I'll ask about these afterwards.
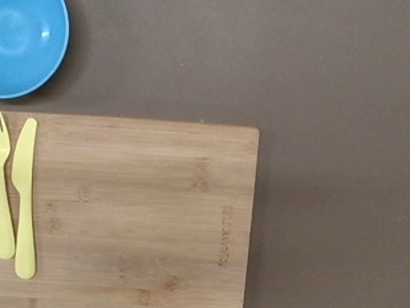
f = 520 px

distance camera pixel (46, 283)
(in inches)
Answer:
21.6 in
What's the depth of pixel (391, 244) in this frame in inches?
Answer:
22.6 in
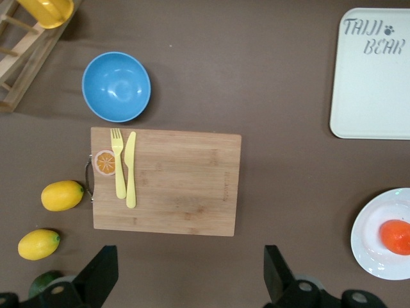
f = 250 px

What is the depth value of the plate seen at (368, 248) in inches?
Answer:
23.2 in
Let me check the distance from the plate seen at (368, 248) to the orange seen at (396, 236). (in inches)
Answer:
2.8 in
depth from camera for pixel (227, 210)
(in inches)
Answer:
22.4 in
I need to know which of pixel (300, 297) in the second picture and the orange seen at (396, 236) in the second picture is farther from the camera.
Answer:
the orange seen at (396, 236) in the second picture
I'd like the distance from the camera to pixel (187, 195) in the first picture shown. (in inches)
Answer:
21.3 in
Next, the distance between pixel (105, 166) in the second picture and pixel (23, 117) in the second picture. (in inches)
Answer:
8.3 in
